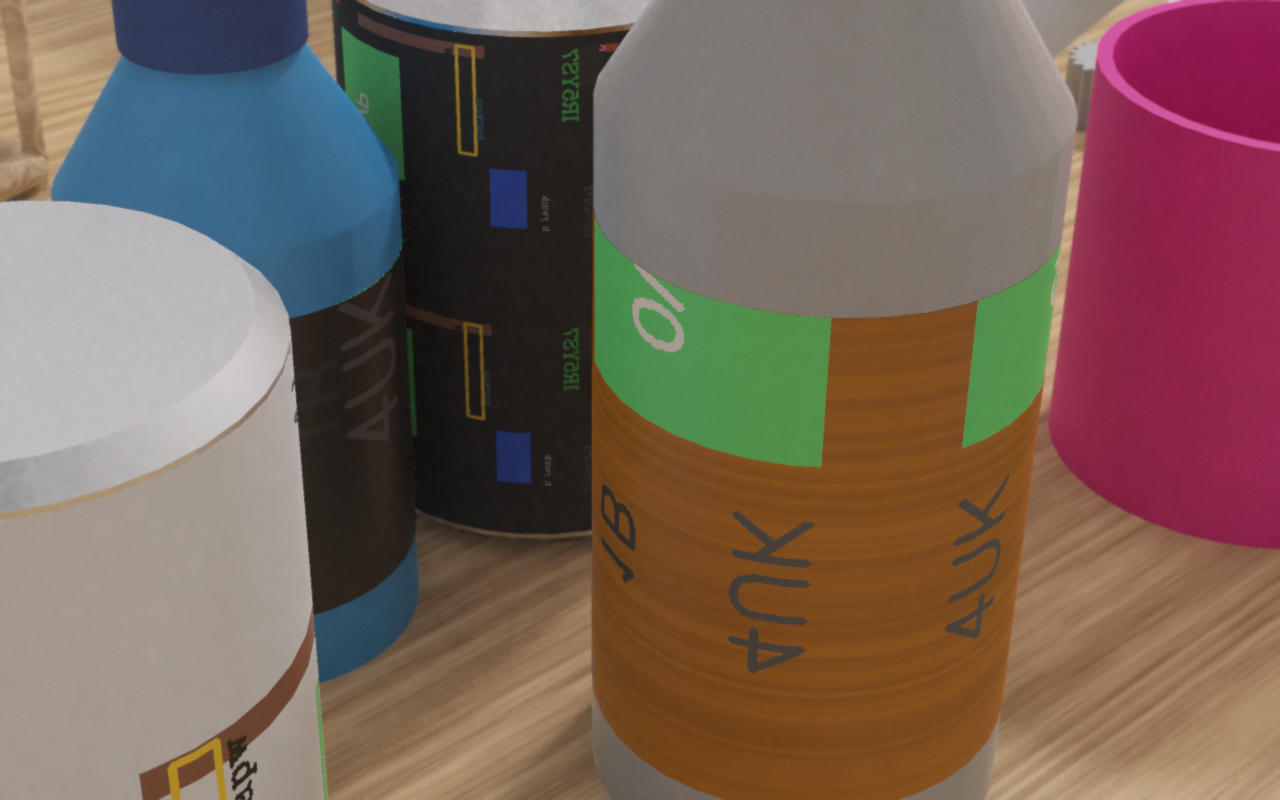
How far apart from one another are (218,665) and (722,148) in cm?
9.1

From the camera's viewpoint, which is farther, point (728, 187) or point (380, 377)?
point (380, 377)

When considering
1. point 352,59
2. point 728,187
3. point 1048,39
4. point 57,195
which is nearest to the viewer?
point 728,187

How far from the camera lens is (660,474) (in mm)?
311

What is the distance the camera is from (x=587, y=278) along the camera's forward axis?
0.383 metres

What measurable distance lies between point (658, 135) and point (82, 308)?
0.078 meters

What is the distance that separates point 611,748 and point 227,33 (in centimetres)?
12.7

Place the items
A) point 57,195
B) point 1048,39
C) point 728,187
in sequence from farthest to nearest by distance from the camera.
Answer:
point 1048,39, point 57,195, point 728,187

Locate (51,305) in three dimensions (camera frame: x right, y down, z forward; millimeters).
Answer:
(-73, -12, 268)

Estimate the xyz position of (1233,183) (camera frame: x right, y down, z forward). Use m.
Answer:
(0.105, -0.038, 0.384)

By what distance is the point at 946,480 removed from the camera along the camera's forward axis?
0.998 ft

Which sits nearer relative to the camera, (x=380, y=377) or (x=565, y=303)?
(x=380, y=377)

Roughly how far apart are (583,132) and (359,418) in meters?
0.062

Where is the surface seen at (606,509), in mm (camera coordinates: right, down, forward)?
(-5, 17, 328)

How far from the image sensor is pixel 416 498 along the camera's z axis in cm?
41.6

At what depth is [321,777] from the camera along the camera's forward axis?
302 mm

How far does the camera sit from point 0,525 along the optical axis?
0.779 ft

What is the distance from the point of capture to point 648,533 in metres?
0.318

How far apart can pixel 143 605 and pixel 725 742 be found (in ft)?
0.352

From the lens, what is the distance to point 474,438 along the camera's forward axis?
0.401 metres

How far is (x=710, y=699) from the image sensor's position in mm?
325

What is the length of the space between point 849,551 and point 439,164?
0.368 ft
